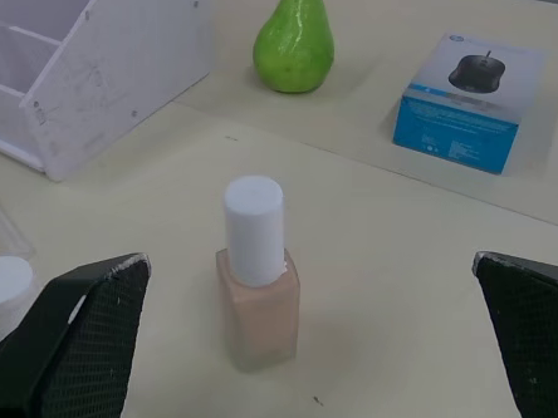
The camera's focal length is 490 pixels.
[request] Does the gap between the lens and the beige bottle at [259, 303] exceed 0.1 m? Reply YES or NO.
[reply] YES
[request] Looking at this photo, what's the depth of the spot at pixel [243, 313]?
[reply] 0.213 m
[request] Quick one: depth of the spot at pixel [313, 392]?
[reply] 0.241 m
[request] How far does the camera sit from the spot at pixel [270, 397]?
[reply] 0.240 m
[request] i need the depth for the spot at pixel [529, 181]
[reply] 0.358 m
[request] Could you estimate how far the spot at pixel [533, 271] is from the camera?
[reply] 0.084 m
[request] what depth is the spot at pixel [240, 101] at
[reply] 0.433 m
